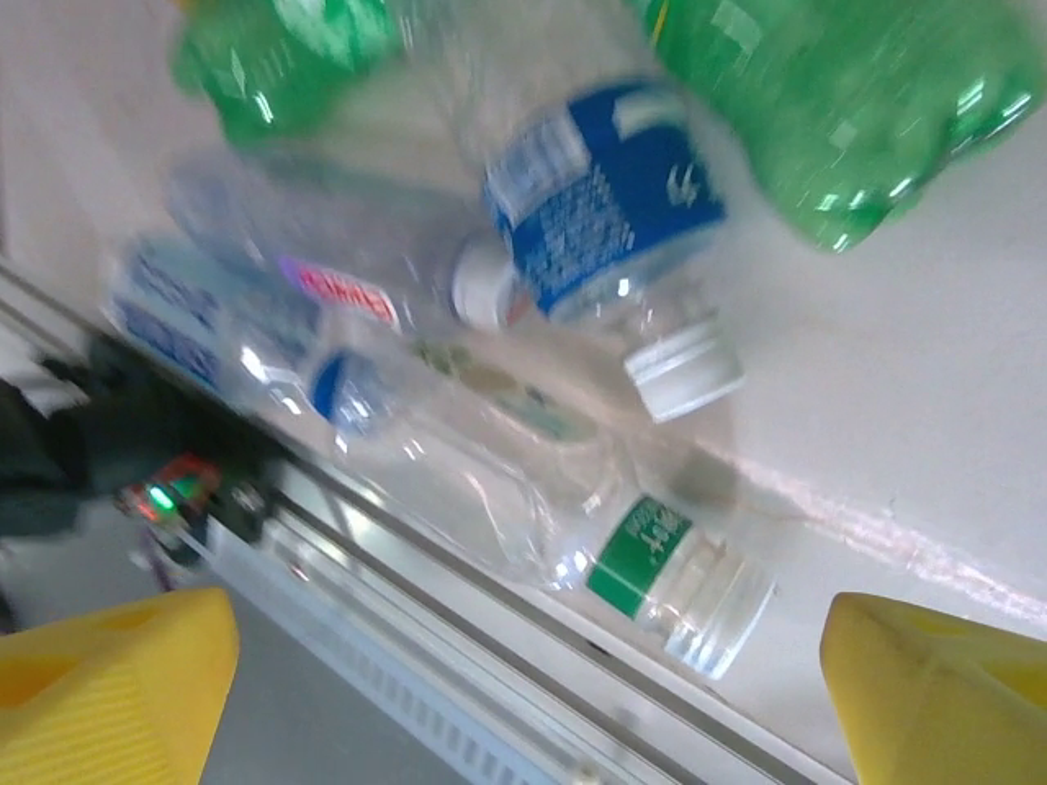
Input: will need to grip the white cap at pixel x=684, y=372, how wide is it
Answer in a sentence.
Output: I'd put it at 2.9 cm.
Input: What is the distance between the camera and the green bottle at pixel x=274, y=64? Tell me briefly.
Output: Approximately 23.8 cm.
